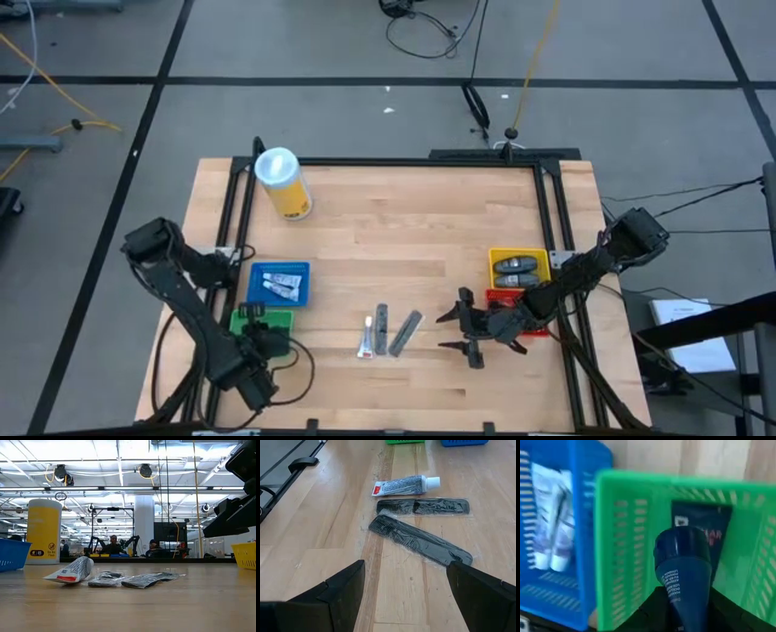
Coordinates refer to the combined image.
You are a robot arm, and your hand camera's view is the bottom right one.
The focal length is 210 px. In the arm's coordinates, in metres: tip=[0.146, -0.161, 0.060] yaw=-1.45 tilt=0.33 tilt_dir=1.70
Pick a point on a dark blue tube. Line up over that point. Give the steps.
Dark blue tube: at (680, 549)
Where the gripper would land: (708, 546)
Error right in the image ~ 0.000 m
Error up in the image ~ 0.027 m
Image right, in the arm's axes = (cos(yaw), sin(yaw)) = (cos(-1.45), sin(-1.45)) = (0.121, -0.993)
Image up, in the arm's axes = (-sin(yaw), cos(yaw)) = (0.993, 0.121)
Move = error right * image right + error up * image up = 0.000 * (0.121, -0.993) + 0.027 * (0.993, 0.121) = (0.027, 0.003) m
Goal = tip + move = (0.146, -0.161) + (0.027, 0.003) = (0.173, -0.158) m
Distance to move = sqrt(0.027**2 + 0.003**2) = 0.027 m
Lined up to begin with (within 0.02 m)? 0.027 >= 0.02, so no
